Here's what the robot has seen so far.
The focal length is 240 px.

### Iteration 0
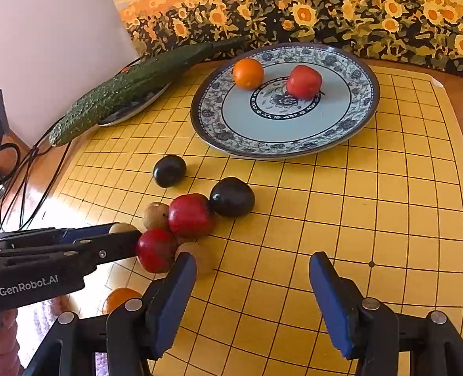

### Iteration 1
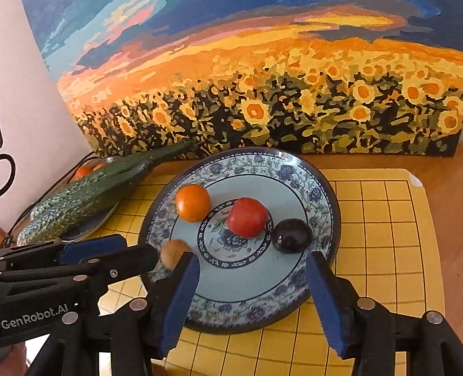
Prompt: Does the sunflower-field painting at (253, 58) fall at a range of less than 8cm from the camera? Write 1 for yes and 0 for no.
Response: 0

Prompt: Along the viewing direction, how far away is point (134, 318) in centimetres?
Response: 6.7cm

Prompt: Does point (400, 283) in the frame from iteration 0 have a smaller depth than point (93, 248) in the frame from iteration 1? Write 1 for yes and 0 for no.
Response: 1

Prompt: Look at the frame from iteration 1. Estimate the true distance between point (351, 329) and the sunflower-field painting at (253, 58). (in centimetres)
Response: 20.4cm

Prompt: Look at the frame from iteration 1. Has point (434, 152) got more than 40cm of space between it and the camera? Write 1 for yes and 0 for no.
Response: 0

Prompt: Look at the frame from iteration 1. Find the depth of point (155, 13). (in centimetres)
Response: 17.4cm

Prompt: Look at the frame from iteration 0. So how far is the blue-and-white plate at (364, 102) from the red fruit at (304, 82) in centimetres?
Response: 5.5cm

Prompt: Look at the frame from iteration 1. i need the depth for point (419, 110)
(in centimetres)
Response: 16.7cm

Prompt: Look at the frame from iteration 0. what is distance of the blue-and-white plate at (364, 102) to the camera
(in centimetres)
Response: 17.3cm

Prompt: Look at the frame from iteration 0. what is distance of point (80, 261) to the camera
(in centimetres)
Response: 10.7cm

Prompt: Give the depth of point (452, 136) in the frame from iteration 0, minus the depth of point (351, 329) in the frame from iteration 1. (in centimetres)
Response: 8.0cm

